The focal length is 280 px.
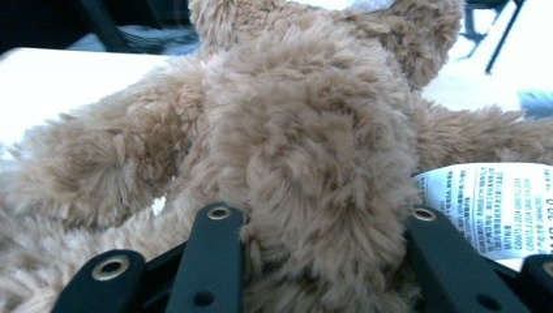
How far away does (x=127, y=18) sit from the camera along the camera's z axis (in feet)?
4.702

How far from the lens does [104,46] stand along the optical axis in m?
1.556

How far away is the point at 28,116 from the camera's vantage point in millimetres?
414

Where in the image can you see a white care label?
(496, 202)

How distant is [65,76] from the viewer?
0.463m

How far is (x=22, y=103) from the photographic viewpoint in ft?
1.428

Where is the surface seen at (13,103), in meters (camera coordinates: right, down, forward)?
(-0.408, -0.082, 0.439)

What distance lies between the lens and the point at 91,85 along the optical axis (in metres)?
0.436

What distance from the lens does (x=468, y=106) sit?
12.24 inches

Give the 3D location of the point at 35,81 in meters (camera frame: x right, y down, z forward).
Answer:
(-0.398, -0.124, 0.466)

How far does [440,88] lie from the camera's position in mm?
332
